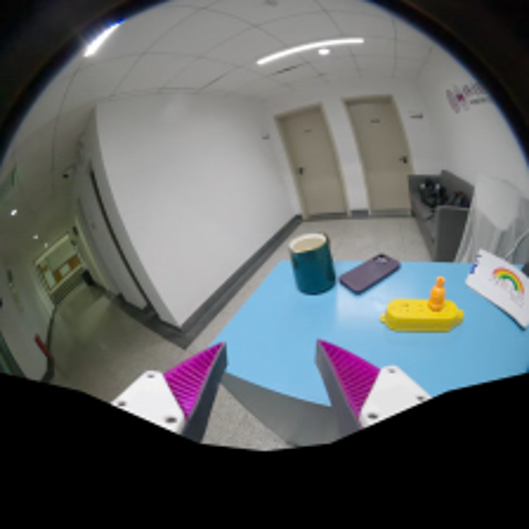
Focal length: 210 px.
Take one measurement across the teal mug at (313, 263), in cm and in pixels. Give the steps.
Actual size ≈ 8.5 cm
Edge pixels: (294, 267), (331, 261)
Size in pixels = √((331 − 294)² + (267 − 261)²) = 37 px
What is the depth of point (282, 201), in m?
3.557
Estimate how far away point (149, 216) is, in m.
1.580
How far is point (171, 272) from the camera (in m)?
1.780
